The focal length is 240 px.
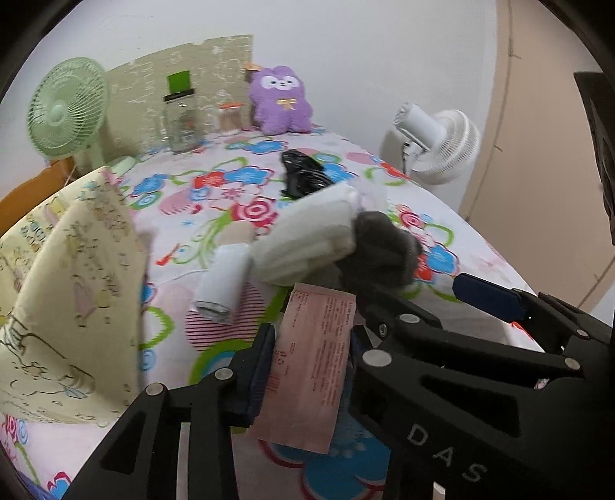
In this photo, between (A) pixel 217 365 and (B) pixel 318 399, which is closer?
(B) pixel 318 399

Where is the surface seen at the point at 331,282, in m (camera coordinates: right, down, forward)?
(0.015, 0.010, 0.172)

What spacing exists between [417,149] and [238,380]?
2.526ft

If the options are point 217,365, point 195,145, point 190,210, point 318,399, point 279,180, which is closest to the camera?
point 318,399

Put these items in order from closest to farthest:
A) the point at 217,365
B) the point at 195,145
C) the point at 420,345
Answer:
the point at 420,345
the point at 217,365
the point at 195,145

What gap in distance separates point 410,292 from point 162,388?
167 millimetres

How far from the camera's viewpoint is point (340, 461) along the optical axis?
8.9cm

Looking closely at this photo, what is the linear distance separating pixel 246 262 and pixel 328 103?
0.652 metres

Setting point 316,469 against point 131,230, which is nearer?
point 316,469

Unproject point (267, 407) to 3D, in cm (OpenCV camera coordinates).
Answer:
(-2.0, 6.4, 9.5)

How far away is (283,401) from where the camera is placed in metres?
0.097

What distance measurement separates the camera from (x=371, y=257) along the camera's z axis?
0.144 m

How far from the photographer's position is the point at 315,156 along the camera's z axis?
362 mm

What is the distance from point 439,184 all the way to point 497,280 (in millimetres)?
576

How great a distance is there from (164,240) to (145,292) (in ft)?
0.222

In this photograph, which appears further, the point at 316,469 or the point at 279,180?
the point at 279,180

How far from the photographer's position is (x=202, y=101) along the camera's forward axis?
45.7 cm

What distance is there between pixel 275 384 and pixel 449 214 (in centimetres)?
26.9

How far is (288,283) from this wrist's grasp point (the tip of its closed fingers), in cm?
4.4

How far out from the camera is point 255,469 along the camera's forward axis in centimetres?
8.5

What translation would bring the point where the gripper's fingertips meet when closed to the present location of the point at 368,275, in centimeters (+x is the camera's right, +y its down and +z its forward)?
(3.7, -3.0, 1.8)

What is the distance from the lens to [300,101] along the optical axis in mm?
449

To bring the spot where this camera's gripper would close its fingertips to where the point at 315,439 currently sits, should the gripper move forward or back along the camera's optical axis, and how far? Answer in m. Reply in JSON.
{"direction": "back", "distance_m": 0.044}

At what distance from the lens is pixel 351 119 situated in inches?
25.46

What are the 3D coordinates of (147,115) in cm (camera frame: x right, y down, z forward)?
(-42.8, -40.3, 41.2)

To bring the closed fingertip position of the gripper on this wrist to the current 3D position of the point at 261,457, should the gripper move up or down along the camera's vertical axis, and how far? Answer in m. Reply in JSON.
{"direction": "down", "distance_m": 0.060}

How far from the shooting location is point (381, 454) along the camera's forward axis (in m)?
0.090
